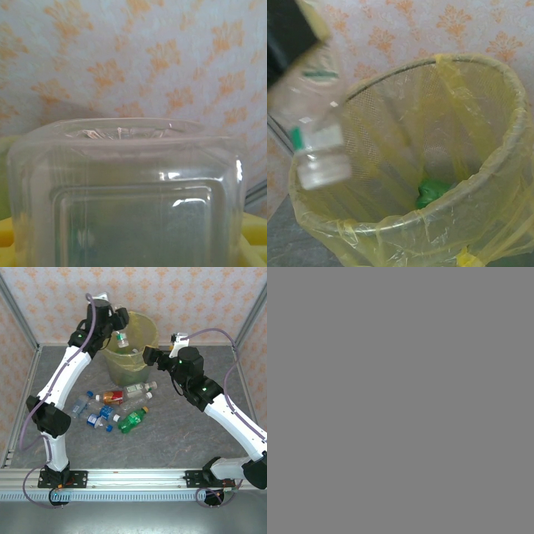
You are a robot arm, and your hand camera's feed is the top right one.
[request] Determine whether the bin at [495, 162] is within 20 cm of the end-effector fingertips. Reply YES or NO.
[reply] YES
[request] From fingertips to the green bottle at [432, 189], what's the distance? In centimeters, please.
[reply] 41.8 cm.
